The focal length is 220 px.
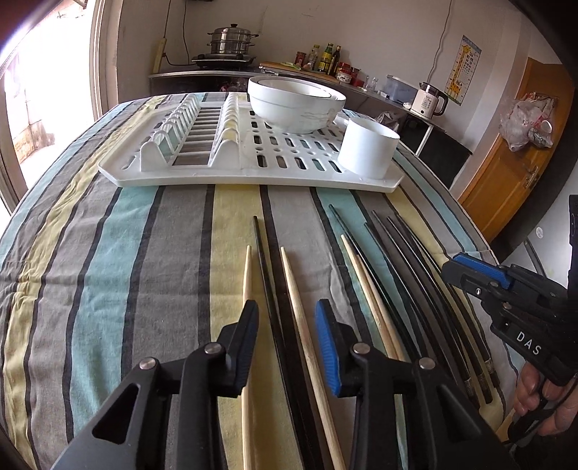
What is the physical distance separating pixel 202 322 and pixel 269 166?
17.4 cm

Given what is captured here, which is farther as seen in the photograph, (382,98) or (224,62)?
(382,98)

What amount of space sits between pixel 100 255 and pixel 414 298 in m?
0.261

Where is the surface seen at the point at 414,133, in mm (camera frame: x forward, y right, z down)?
(1288, 964, -857)

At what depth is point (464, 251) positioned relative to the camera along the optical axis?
231 millimetres

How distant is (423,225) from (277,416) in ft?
0.853

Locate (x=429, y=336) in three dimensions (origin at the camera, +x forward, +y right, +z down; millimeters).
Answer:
(144, 118, 72)

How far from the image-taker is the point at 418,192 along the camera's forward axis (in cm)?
29.8

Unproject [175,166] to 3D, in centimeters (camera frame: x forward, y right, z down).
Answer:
(19.7, -11.3, -8.4)

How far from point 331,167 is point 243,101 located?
0.312 metres

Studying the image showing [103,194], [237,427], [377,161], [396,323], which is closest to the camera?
[237,427]

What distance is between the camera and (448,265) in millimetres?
139

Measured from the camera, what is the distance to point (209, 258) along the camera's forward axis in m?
0.152

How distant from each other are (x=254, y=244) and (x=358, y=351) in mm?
117

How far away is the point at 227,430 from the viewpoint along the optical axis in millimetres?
85

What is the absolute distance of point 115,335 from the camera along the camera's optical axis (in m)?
0.101

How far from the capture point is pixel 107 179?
18.4 cm

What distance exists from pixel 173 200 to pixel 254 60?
155.0 cm

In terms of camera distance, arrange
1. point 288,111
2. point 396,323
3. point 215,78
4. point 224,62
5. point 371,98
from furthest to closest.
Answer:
point 371,98 > point 215,78 > point 224,62 > point 288,111 > point 396,323

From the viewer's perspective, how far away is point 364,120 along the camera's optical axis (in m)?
0.251

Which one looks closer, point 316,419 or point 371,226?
point 316,419

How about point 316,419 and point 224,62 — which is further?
point 224,62

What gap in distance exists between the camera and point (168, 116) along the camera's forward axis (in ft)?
0.986
